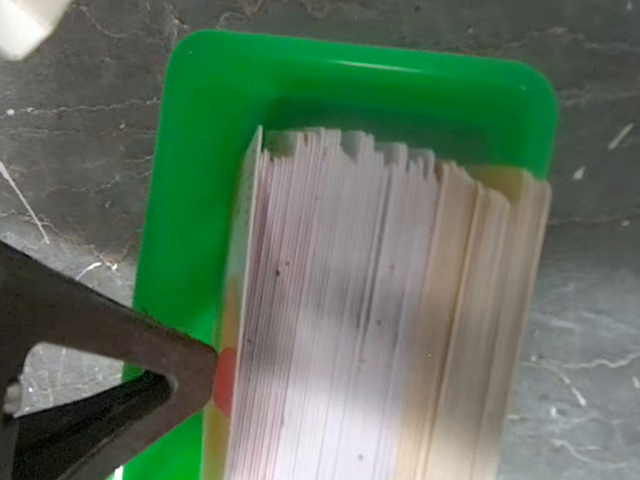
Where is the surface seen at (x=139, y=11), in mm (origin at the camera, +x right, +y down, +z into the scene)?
(-66, -76, 198)

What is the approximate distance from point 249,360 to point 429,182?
0.188 ft

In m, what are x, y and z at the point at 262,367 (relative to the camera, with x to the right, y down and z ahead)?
(-0.015, 0.028, 0.142)

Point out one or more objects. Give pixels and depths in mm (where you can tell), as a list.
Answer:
- credit cards (371, 319): 136 mm
- small green tray (333, 66)

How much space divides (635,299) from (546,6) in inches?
3.04

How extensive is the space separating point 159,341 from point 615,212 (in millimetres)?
124

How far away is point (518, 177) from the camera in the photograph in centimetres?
12.8

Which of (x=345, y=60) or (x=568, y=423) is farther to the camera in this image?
(x=568, y=423)

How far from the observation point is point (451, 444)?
0.14 meters

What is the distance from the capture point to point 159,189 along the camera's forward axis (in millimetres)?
157

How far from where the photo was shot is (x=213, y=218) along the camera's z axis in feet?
0.55

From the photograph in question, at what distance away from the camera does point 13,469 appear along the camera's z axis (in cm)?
13.0

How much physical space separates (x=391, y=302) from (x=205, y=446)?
64 mm

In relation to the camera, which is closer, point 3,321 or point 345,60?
point 3,321

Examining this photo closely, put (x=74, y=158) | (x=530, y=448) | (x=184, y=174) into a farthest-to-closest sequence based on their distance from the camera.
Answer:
(x=74, y=158)
(x=530, y=448)
(x=184, y=174)

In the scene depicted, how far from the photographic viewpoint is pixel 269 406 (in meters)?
0.14

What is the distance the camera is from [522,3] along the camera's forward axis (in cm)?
17.0

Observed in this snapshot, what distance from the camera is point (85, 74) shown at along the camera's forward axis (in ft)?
0.67
